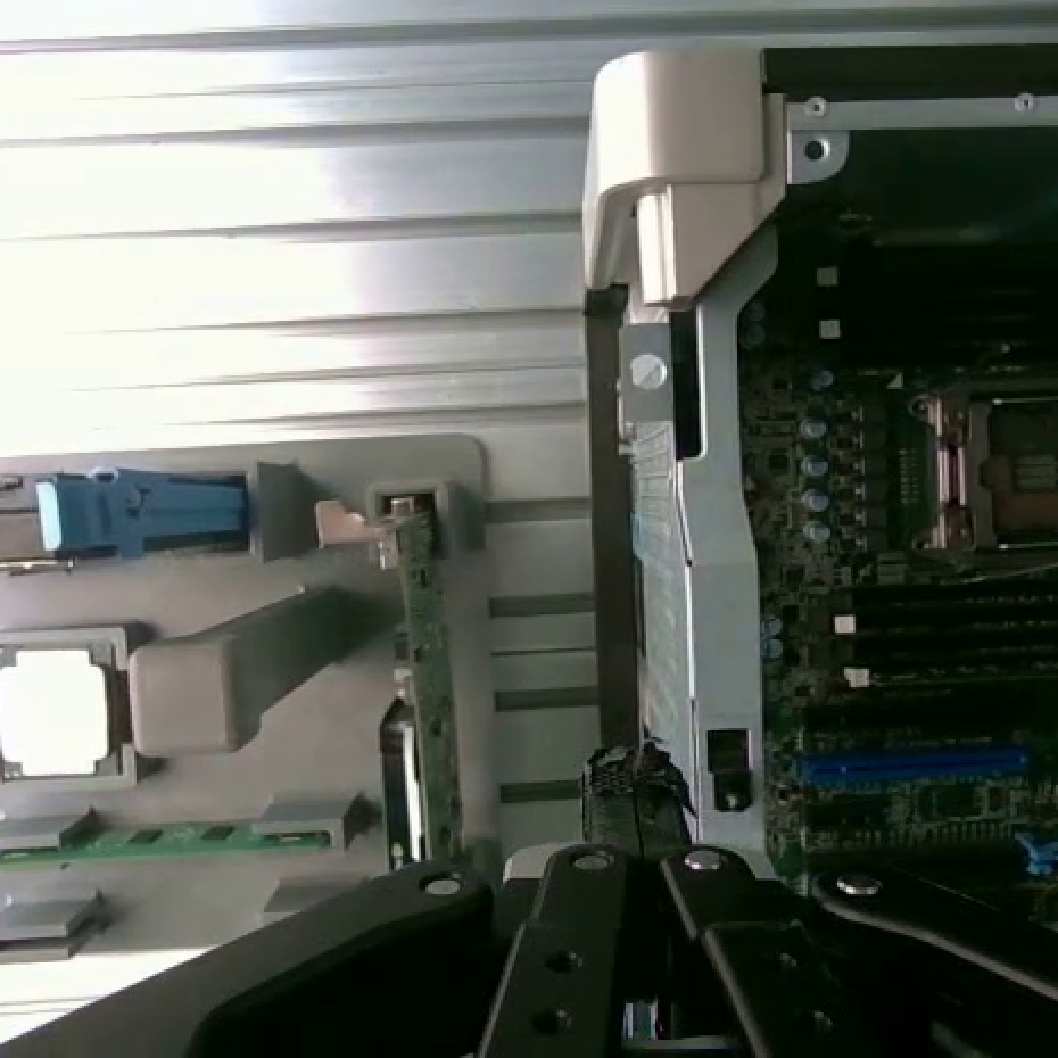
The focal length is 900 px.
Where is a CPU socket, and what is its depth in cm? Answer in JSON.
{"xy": [1034, 453], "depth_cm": 36.0}
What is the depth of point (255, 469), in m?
0.329
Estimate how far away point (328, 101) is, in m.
0.368
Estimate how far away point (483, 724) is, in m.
0.376
